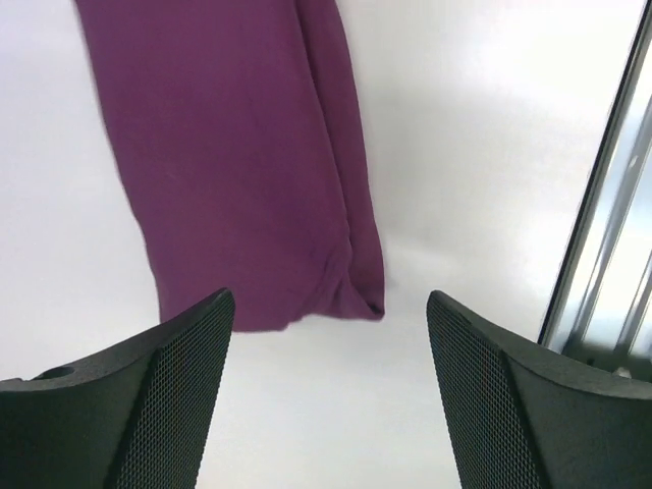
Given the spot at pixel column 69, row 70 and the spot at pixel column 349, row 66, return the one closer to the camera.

The spot at pixel column 349, row 66.

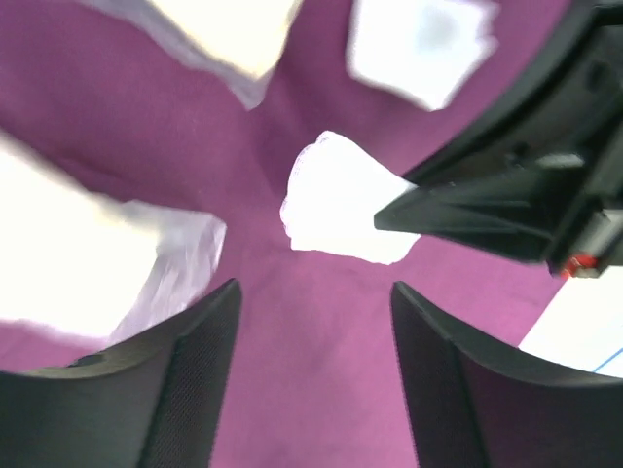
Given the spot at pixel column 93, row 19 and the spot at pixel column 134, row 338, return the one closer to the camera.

The spot at pixel column 134, row 338.

